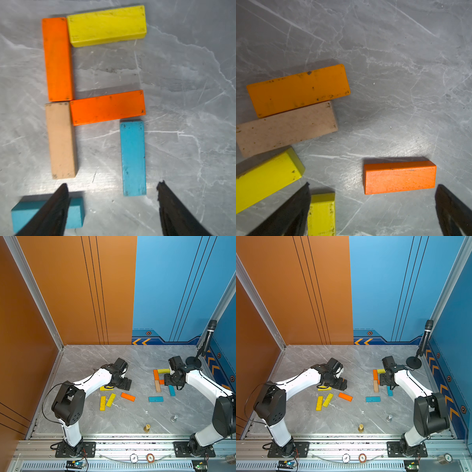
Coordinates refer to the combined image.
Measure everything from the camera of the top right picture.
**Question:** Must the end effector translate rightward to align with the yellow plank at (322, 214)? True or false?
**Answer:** False

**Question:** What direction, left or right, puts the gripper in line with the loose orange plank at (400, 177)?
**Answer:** My answer: right.

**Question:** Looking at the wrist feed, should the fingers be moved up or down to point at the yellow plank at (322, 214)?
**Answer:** Move the hand down.

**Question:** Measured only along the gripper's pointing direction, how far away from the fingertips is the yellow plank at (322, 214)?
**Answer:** 2.1 cm in the pointing direction.

